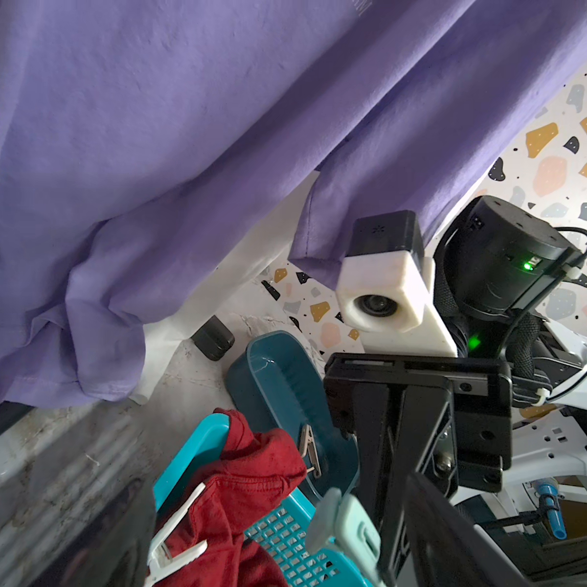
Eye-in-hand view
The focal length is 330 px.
Input: Where do I need to move, side to side and up and down, to be pointing at the white clothespin @ 163,565?
A) 7.9 centimetres to the right, 16.1 centimetres up
B) 7.9 centimetres to the left, 16.1 centimetres down
C) 7.9 centimetres to the right, 16.1 centimetres down
D) 7.9 centimetres to the left, 16.1 centimetres up
Output: B)
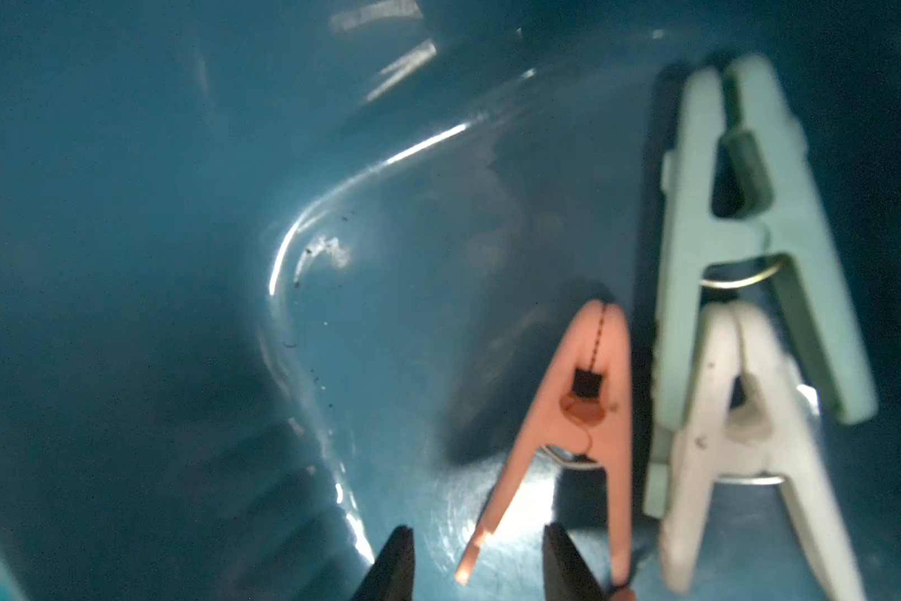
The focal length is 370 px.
Input: Where do I need to move, side to side and up and down, to be pointing at the pink clothespin @ 577,419?
A) 2.1 centimetres to the left, 3.5 centimetres down
B) 2.1 centimetres to the left, 3.5 centimetres up
C) 2.1 centimetres to the right, 3.5 centimetres down
D) 2.1 centimetres to the right, 3.5 centimetres up
Output: D)
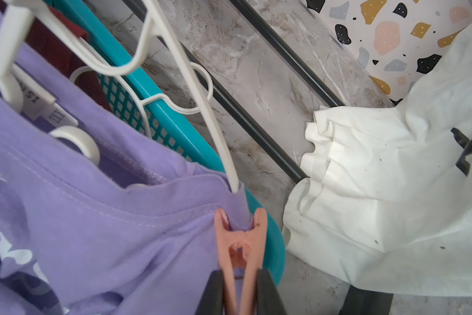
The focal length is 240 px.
Input: Where do I need to move, side to side and up and down, to be pointing at the pink clothespin?
Output: 0.1 centimetres to the left, 1.5 centimetres up
